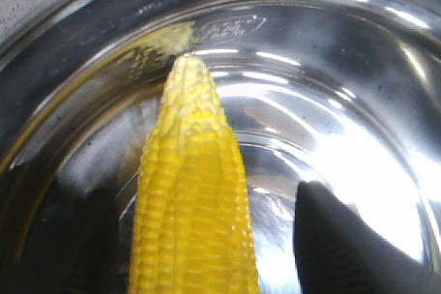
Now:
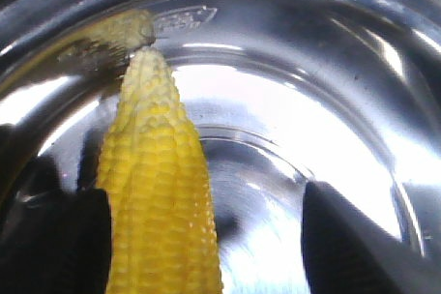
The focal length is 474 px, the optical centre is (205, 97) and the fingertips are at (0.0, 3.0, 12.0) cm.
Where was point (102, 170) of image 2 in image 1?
[146, 172]
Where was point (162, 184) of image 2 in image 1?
[206, 187]
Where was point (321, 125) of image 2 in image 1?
[350, 135]
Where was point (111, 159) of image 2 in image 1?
[156, 161]
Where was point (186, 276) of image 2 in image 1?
[229, 277]
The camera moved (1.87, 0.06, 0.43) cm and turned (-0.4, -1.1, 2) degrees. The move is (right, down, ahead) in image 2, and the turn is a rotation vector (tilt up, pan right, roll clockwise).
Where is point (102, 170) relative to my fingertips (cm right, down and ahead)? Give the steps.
In image 1: (146, 172)
Lens distortion: small
Without the rotation = (146, 172) rotated by (0.4, 1.1, -2) degrees = (158, 170)
Disparity in x = 158 − 102 = 56 px
Pixels from centre = 158 − 205 = -47 px
Depth = (focal length × move right − pixels from centre × move ahead) ÷ disparity = (474 × 1.87 − (-47) × 0.43) ÷ 56 = (886.38 − (-20.21)) ÷ 56 = 906.59 ÷ 56 = 16.2 cm
Right of the camera = (x − centre x) × depth ÷ focal length = (102 − 205) × 16.2 ÷ 474 = -3.5 cm
Down from the camera = (y − centre y) × depth ÷ focal length = (170 − 97) × 16.2 ÷ 474 = 2.5 cm
From the fingertips = (right, down, depth) − fingertips = (-3.5, 2.5, 16.2) − (0.0, 3.0, 12.0) = (-3.5, -0.5, 4.2) cm
Between the fingers? no
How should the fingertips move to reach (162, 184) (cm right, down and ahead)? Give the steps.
In image 1: (206, 187)
Lens distortion: small
Without the rotation = (206, 187) rotated by (0.4, 1.1, -2) degrees = (218, 183)
Disparity in x = 218 − 162 = 56 px
Pixels from centre = 218 − 205 = 13 px
Depth = (focal length × move right − pixels from centre × move ahead) ÷ disparity = (474 × 1.87 − 13 × 0.43) ÷ 56 = (886.38 − 5.59) ÷ 56 = 880.79 ÷ 56 = 15.7 cm
Right of the camera = (x − centre x) × depth ÷ focal length = (162 − 205) × 15.7 ÷ 474 = -1.4 cm
Down from the camera = (y − centre y) × depth ÷ focal length = (184 − 97) × 15.7 ÷ 474 = 2.9 cm
From the fingertips = (right, down, depth) − fingertips = (-1.4, 2.9, 15.7) − (0.0, 3.0, 12.0) = (-1.4, -0.1, 3.7) cm
Between the fingers? no
